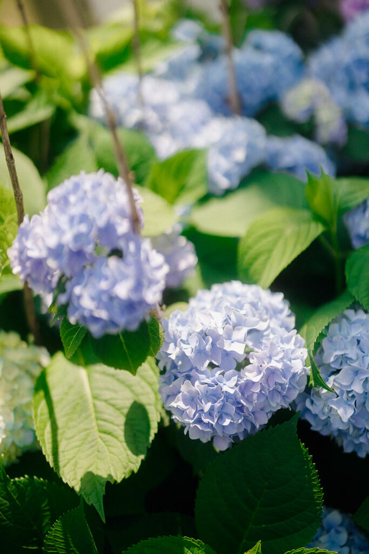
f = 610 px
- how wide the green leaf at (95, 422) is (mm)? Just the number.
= 123
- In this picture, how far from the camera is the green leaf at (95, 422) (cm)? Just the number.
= 61.6
